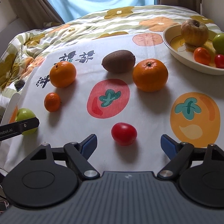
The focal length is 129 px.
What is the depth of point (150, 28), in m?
0.703
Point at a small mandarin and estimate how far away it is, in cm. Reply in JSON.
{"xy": [52, 102], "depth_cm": 20.8}
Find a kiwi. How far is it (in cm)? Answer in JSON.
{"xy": [118, 60], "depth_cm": 23.2}
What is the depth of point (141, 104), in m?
0.207
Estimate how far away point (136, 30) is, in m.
0.700
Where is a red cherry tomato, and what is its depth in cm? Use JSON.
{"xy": [124, 133], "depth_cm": 16.0}
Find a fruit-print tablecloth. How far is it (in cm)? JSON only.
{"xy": [161, 110], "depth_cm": 19.7}
